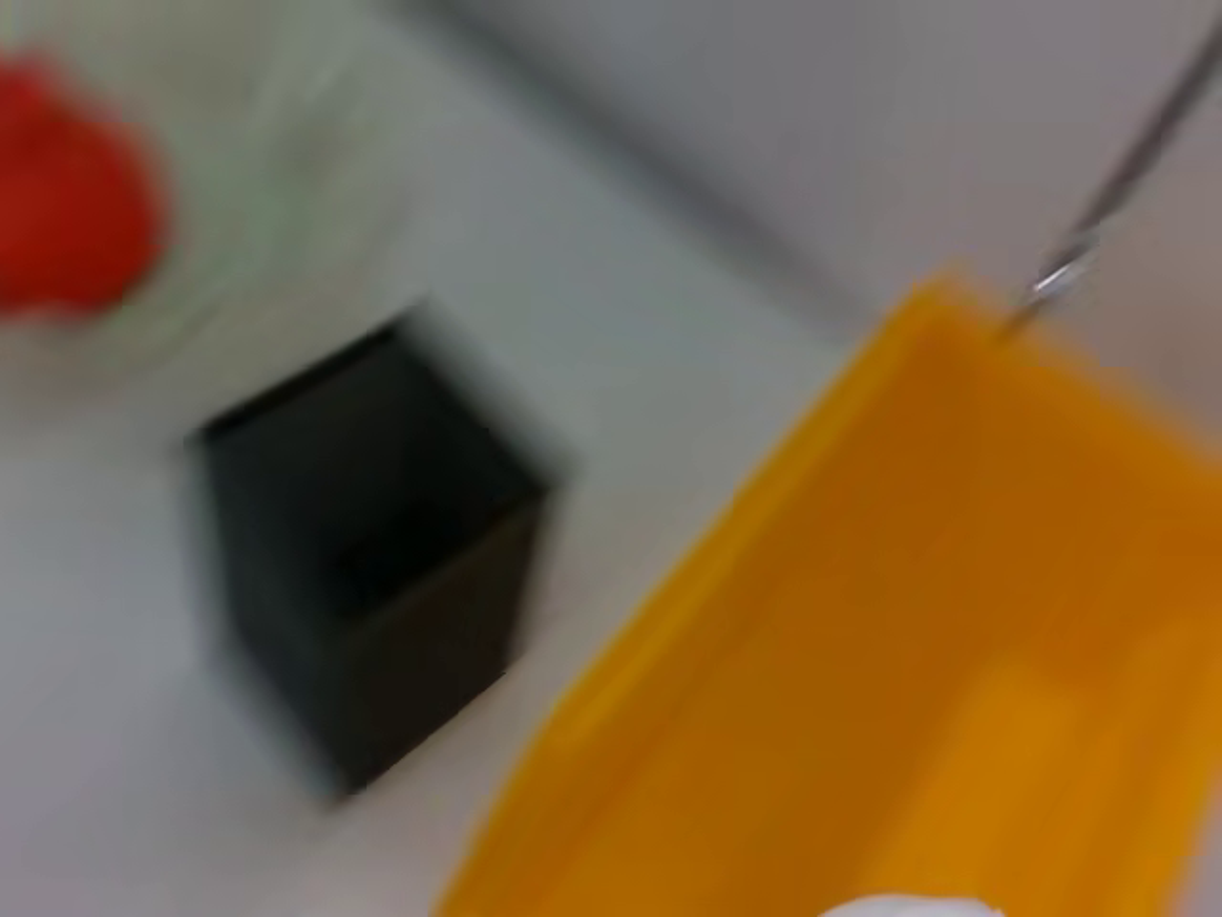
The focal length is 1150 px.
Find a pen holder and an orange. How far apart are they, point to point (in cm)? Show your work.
Pen holder: pixel (371, 574), depth ≈ 38.8 cm
Orange: pixel (65, 211), depth ≈ 40.4 cm
Difference in the image plane ≈ 16.5 cm
Depth difference = 40.4 − 38.8 = 1.6 cm
Straight-line distance = √(difference in the image plane² + depth difference²) = √(16.5² + 1.6²) = 16.6 cm
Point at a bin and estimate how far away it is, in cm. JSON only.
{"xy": [919, 648], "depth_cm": 42.2}
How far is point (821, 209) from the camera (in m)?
0.513
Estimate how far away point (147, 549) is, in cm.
39.6
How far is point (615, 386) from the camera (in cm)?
46.8
